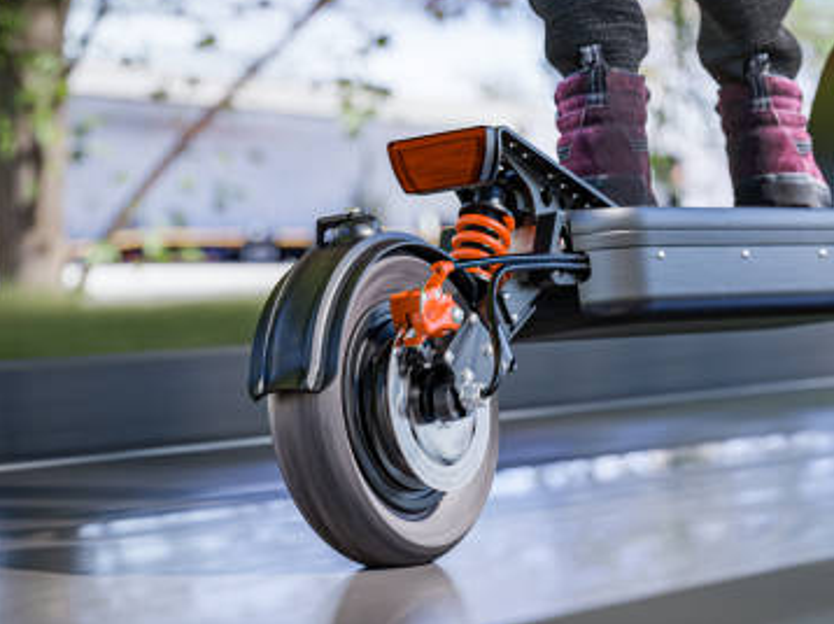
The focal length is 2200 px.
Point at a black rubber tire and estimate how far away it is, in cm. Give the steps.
Position in the image: (338, 464)
Edges: (359, 278), (387, 566)
Size in pixels = sqrt((387 - 359)^2 + (566 - 278)^2) = 289 px
Real size ≈ 23.6 cm
Depth = focal length * real size / size in pixels = 2200 * 23.6 / 289 = 179.7 cm
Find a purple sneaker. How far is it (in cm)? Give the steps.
Position in the image: (604, 129)
Edges: (583, 47), (625, 203)
Size in pixels = sqrt((625 - 583)^2 + (203 - 47)^2) = 162 px
Real size ≈ 14.7 cm
Depth = focal length * real size / size in pixels = 2200 * 14.7 / 162 = 199.6 cm
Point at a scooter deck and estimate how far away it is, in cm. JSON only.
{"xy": [734, 268], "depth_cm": 202.0}
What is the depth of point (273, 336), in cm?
176.9
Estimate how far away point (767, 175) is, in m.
2.169
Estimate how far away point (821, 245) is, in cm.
212.3
